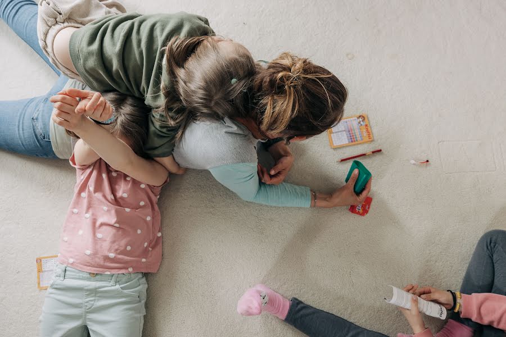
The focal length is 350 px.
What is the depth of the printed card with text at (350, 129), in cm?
155.1
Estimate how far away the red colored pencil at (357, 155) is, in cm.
153.0
